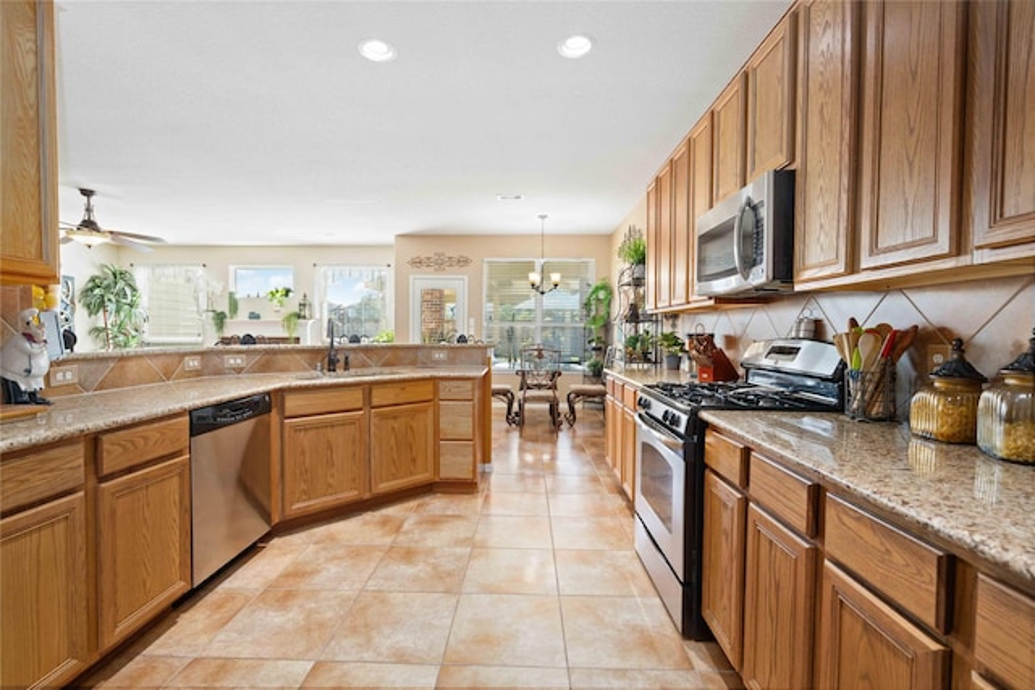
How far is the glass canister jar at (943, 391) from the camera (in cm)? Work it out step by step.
Opposite edges: (955, 338), (955, 443)
Real span ≈ 27.7 cm
Span in pixels = 443 - 338 = 105 px
Focal length ≈ 470 px
Distance = focal length * real span / span in pixels = 470 * 27.7 / 105 = 124.0 cm
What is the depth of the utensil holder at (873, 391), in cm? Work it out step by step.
Opposite edges: (885, 361), (884, 421)
Real span ≈ 19.3 cm
Span in pixels = sqrt((885 - 884)^2 + (421 - 361)^2) = 60 px
Distance = focal length * real span / span in pixels = 470 * 19.3 / 60 = 151.2 cm
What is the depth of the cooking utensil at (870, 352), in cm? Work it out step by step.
Opposite edges: (865, 331), (867, 370)
Real span ≈ 13.0 cm
Span in pixels = sqrt((867 - 865)^2 + (370 - 331)^2) = 39 px
Distance = focal length * real span / span in pixels = 470 * 13.0 / 39 = 156.7 cm
